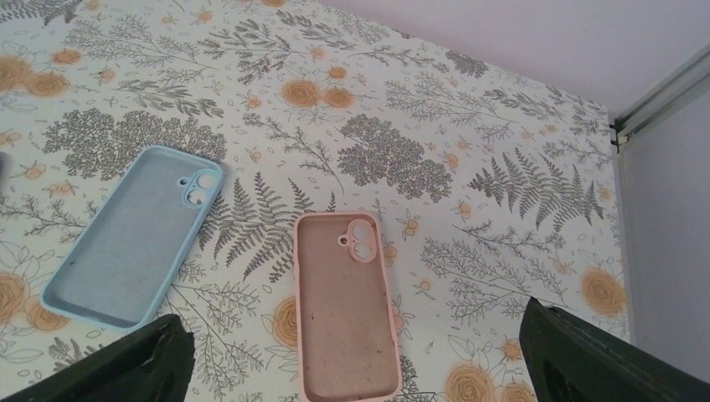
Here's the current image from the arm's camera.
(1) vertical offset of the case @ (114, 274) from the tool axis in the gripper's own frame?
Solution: The gripper's vertical error to the case @ (114, 274), expressed in its own frame, is 3.7 in down.
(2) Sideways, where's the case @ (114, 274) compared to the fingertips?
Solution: For the case @ (114, 274): 7.5 in to the left.
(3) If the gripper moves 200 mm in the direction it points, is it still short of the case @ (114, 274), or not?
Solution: no
